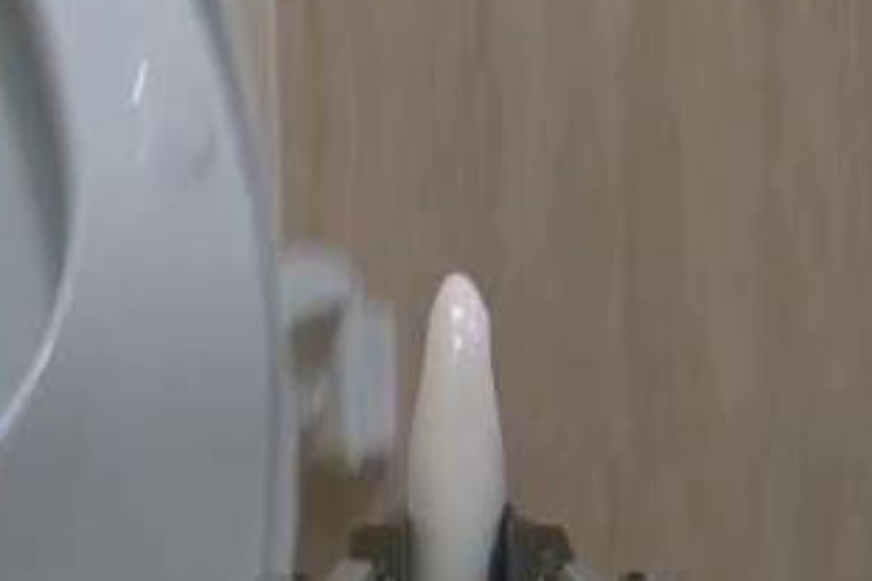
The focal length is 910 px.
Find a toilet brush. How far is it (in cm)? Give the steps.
Pixel: (452, 439)
Opposite edges: (407, 465), (503, 465)
Size in the image = 503 - 407 = 96 px
Physical size: about 2.1 cm
Depth = focal length * physical size / size in the image = 910 * 2.1 / 96 = 19.9 cm
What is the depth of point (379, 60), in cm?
80.3
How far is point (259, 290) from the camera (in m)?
0.396
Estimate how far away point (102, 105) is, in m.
0.377
